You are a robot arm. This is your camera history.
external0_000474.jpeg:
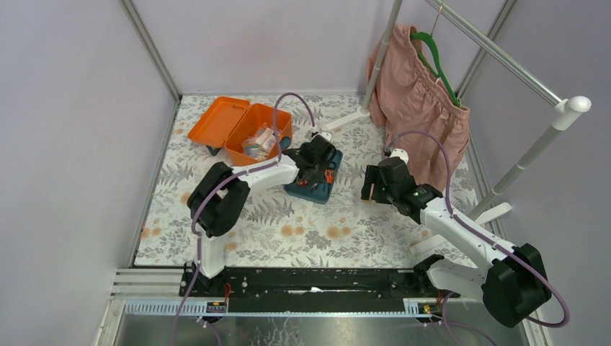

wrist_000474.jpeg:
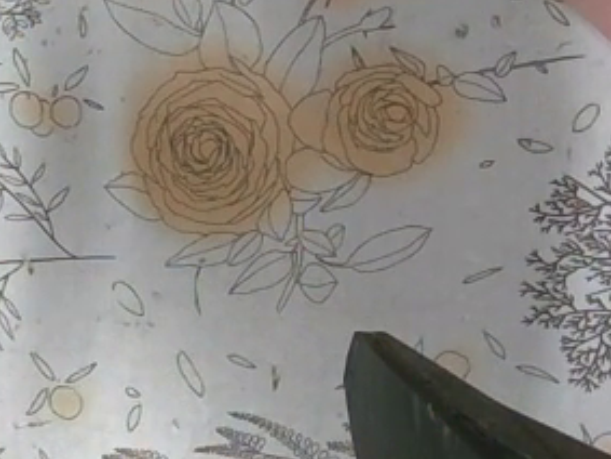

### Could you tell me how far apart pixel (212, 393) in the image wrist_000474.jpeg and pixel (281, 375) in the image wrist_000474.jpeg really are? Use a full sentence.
Between pixel (212, 393) in the image wrist_000474.jpeg and pixel (281, 375) in the image wrist_000474.jpeg, the distance is 1.8 cm.

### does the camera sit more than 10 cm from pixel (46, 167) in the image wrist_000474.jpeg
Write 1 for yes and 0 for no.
1

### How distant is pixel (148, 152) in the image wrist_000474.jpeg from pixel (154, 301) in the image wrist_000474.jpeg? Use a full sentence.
From pixel (154, 301) in the image wrist_000474.jpeg to pixel (148, 152) in the image wrist_000474.jpeg it is 3.8 cm.

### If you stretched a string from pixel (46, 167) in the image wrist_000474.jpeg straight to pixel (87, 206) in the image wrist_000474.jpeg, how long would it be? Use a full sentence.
The vector from pixel (46, 167) in the image wrist_000474.jpeg to pixel (87, 206) in the image wrist_000474.jpeg has a length of 1.5 cm.

